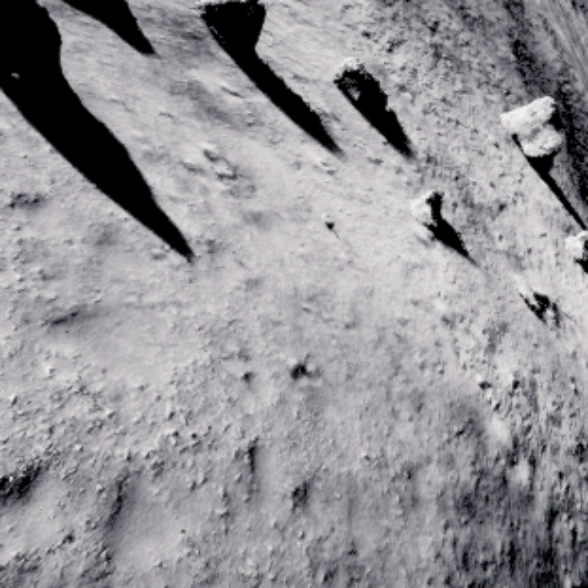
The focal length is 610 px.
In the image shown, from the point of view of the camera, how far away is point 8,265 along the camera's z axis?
8566mm

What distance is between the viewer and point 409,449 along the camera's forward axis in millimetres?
12621

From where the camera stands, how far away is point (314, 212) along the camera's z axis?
55.5 ft

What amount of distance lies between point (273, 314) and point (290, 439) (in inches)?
105

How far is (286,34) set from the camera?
27.7m

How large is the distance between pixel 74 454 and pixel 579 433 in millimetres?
19454

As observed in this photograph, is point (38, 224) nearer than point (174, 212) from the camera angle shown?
Yes

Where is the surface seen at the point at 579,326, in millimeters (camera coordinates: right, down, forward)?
(15469, 1769, 30635)

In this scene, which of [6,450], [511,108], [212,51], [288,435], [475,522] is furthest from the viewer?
[511,108]

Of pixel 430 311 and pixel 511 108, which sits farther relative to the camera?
pixel 511 108

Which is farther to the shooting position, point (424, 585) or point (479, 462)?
point (479, 462)

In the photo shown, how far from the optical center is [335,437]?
11.1 meters

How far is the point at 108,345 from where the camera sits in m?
8.87

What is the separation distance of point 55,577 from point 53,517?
0.58 metres

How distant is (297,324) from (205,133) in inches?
229

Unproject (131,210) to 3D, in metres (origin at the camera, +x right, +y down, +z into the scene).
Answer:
(-2.63, -1.45, 10.94)

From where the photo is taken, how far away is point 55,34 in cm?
1041

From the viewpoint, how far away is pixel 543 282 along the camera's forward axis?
1245 inches

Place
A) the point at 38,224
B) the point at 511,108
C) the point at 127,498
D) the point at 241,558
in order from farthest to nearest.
the point at 511,108, the point at 38,224, the point at 241,558, the point at 127,498

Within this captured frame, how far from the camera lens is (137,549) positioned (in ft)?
24.6

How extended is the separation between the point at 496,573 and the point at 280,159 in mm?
12056

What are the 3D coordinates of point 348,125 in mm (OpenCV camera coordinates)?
(2405, -7184, 25358)

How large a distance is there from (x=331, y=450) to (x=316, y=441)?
36 cm
